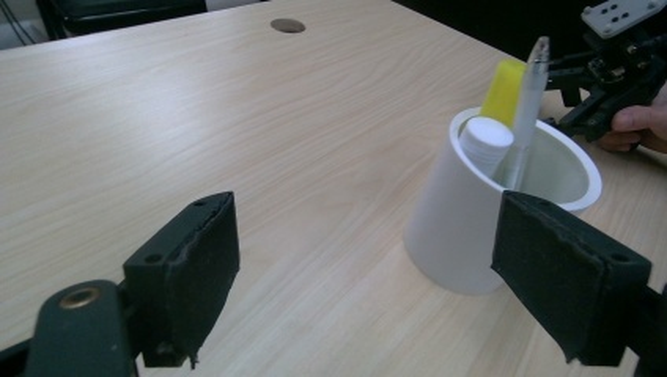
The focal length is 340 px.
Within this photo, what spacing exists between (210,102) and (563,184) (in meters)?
0.306

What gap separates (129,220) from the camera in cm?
23.5

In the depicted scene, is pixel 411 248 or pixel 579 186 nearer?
pixel 579 186

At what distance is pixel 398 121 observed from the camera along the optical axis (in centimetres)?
36.5

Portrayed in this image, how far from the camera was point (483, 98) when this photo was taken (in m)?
0.429

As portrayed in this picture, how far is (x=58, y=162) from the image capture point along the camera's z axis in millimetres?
260

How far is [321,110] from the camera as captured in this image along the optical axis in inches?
14.04

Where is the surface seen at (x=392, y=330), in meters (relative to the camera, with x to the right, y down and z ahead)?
(0.036, 0.088, 0.211)

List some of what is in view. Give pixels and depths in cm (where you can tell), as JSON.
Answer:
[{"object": "white-capped stick", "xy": [486, 145], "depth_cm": 17.9}, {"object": "cup", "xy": [488, 212], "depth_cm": 18.1}, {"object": "clear pen", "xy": [526, 101]}]

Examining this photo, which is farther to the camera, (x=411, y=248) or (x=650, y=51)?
(x=650, y=51)

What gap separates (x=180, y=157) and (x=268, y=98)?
118mm

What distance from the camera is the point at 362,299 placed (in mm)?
222

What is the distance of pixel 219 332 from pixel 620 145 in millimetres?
439

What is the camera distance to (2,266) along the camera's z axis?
20.2 centimetres

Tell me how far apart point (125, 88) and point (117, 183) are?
0.129 m

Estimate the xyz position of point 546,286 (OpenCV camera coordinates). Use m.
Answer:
(0.047, 0.022, 0.075)

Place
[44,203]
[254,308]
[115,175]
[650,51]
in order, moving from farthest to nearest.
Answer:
[650,51], [115,175], [44,203], [254,308]

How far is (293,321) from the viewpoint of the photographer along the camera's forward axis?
206 millimetres
